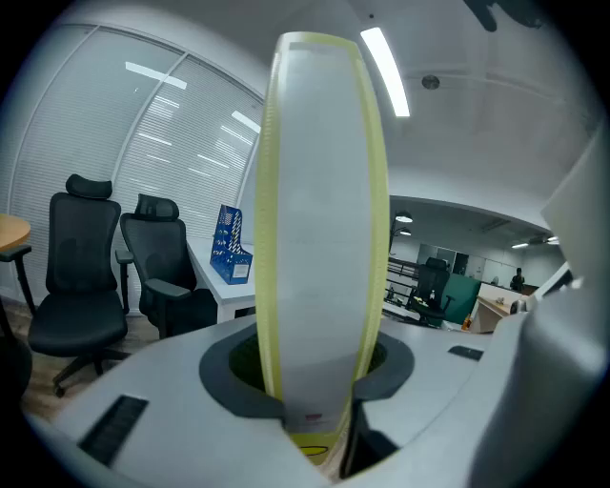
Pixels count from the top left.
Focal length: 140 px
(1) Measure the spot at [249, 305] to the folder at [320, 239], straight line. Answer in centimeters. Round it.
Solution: 54 cm.
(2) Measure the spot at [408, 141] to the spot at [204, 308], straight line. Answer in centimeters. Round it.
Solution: 415 cm.
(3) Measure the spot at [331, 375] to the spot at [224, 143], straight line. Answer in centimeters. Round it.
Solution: 161 cm.
